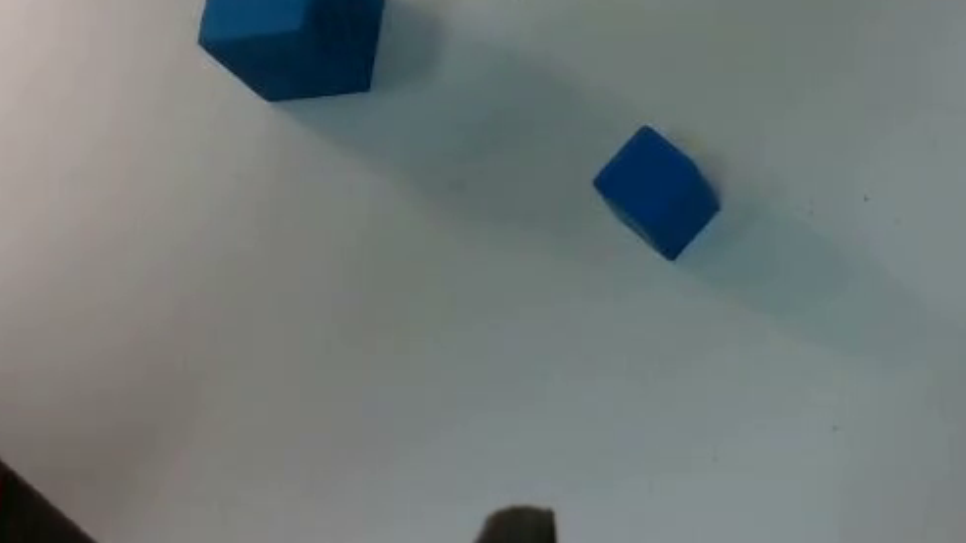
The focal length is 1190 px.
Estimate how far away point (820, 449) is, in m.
0.383
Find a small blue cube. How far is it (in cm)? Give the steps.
Location: (657, 195)
Edge pixels: (615, 153), (700, 231)
Apparent size = sqrt((700 - 615)^2 + (231 - 153)^2) = 115 px
Physical size: about 4.1 cm
Depth = focal length * physical size / apparent size = 1190 * 4.1 / 115 = 42.4 cm
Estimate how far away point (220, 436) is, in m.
0.455
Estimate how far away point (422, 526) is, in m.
0.415
